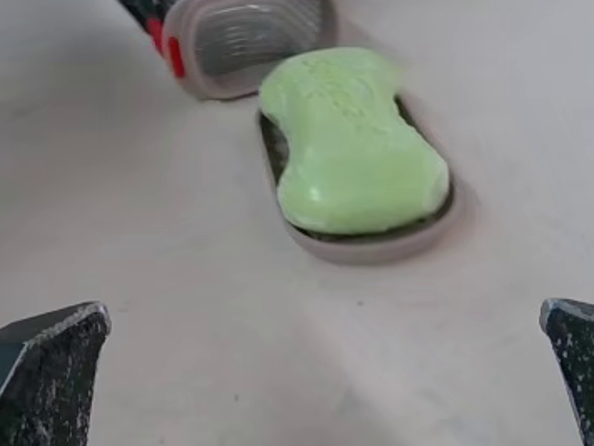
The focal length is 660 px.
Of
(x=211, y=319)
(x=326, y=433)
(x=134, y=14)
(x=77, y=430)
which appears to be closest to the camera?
(x=77, y=430)

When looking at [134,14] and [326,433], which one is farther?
[134,14]

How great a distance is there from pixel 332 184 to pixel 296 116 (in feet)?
0.119

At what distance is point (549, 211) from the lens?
20.8 centimetres

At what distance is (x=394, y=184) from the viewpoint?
0.610 ft

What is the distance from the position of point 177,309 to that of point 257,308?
0.076 feet

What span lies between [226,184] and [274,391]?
0.312 ft

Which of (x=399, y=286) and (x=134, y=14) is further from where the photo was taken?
(x=134, y=14)

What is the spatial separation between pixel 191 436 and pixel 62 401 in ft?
0.248

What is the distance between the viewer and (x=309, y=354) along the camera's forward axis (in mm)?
168

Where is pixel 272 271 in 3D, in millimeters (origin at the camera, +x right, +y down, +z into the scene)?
(-7, 15, 195)

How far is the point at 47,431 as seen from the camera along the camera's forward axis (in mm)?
75

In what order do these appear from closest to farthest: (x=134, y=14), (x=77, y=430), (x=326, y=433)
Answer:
1. (x=77, y=430)
2. (x=326, y=433)
3. (x=134, y=14)

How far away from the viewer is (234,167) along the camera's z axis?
24.2 centimetres

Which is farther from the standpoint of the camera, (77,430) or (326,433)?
(326,433)

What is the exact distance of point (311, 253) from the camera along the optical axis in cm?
20.1

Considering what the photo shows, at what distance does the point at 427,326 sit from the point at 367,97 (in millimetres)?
79

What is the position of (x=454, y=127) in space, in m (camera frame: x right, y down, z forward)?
(0.059, -0.035, 0.253)

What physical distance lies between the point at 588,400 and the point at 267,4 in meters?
0.217

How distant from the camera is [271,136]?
239 millimetres

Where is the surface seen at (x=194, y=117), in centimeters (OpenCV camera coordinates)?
(-4.3, -4.3, 27.5)

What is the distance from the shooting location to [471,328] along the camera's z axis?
171mm

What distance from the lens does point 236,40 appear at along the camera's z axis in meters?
0.273
